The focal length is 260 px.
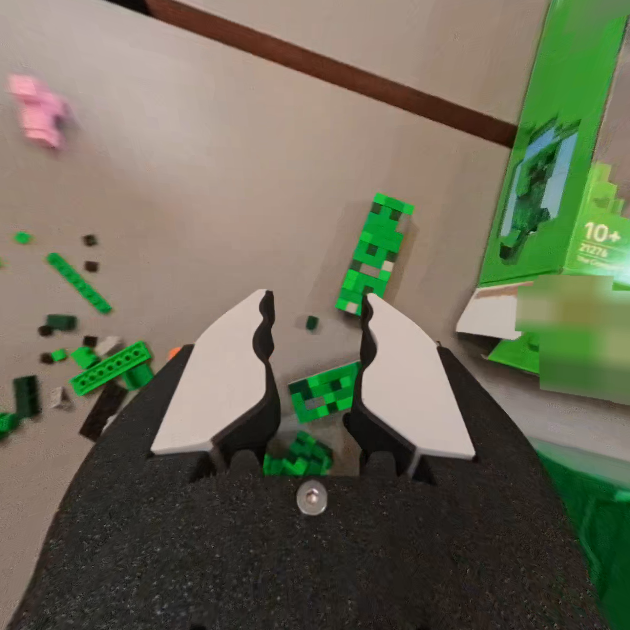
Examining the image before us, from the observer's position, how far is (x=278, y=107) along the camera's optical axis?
225 millimetres

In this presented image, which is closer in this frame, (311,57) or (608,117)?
(608,117)

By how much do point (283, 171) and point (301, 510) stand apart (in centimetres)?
23.8

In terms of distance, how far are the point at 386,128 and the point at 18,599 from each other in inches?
19.75

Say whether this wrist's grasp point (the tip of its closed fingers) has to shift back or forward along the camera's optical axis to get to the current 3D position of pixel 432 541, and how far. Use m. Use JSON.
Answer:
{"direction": "back", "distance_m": 0.099}

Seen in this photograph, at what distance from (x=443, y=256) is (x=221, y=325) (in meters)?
0.202

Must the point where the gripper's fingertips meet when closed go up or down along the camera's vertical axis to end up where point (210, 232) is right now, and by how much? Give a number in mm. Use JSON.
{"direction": "up", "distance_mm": 60}

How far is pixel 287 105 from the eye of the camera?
0.737 ft

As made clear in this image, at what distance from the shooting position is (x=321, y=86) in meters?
0.226

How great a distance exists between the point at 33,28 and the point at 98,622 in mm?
389

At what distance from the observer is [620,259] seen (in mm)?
152

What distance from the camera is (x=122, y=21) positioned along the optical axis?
220 mm

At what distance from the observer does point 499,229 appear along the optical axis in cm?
21.4

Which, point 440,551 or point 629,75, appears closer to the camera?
point 440,551

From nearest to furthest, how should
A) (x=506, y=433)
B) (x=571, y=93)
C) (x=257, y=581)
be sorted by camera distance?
(x=257, y=581)
(x=506, y=433)
(x=571, y=93)

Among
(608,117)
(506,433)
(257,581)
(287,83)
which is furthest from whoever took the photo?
(287,83)

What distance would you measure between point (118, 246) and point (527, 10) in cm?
40.6

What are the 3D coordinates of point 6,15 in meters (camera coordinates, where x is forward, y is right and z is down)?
(0.217, -0.254, -0.246)

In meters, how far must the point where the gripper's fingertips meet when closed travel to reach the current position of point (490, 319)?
0.130

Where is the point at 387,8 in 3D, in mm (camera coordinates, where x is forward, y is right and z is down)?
(227, 62, -264)

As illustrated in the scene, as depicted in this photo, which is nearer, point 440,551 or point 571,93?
point 440,551

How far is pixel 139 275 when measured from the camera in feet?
0.725

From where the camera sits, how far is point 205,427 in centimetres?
6.5

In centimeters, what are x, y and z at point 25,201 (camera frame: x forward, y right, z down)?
(21.8, -23.8, -9.3)

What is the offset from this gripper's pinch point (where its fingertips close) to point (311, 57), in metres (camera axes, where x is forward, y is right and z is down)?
(0.083, -0.003, -0.210)

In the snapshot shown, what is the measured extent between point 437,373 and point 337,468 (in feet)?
0.607

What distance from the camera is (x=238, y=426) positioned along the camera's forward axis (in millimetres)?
65
